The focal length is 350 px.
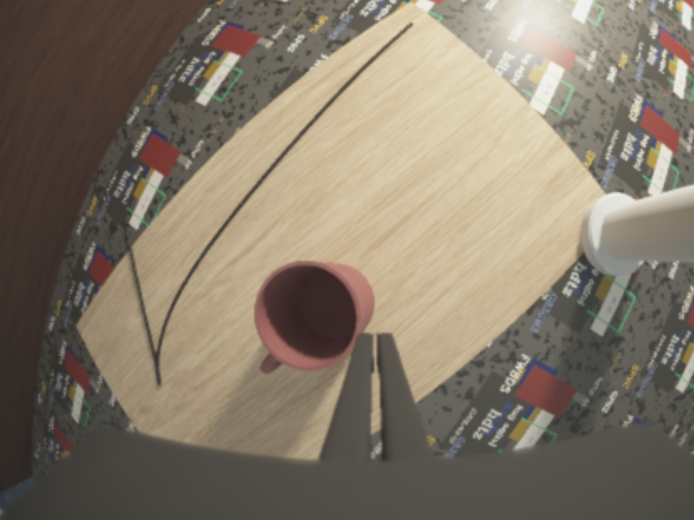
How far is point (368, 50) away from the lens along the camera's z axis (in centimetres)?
35.2

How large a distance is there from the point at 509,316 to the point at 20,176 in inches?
27.74

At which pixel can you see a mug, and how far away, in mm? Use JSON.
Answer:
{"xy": [311, 315], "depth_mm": 349}

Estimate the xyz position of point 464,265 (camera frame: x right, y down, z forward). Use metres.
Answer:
(0.116, 0.005, 0.329)

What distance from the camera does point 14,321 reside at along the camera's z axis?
0.445 meters

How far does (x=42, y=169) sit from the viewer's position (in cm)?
39.7

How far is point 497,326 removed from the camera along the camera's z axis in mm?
322

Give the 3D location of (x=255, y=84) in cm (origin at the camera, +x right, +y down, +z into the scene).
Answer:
(-11.6, -21.2, 37.4)

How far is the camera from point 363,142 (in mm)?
350

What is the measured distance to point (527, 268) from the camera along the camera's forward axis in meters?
0.318

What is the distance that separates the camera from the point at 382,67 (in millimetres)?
349

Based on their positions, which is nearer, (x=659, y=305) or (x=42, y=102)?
(x=659, y=305)

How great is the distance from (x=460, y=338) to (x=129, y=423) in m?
0.465

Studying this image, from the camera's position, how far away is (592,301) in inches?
11.97

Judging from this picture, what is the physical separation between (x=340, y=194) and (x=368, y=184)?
31mm

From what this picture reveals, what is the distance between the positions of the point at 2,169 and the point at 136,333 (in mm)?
337

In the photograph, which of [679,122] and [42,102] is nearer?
[679,122]

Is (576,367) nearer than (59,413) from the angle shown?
Yes
